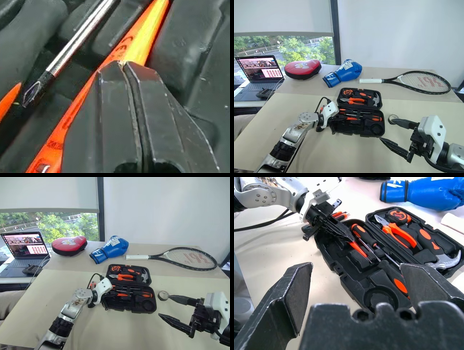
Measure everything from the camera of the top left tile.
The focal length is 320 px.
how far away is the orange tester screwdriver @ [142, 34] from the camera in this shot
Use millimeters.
116
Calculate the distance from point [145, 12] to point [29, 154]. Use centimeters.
7
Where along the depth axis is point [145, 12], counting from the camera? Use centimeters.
13
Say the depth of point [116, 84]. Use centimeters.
8
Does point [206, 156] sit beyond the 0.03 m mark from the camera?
yes
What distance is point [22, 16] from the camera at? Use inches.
5
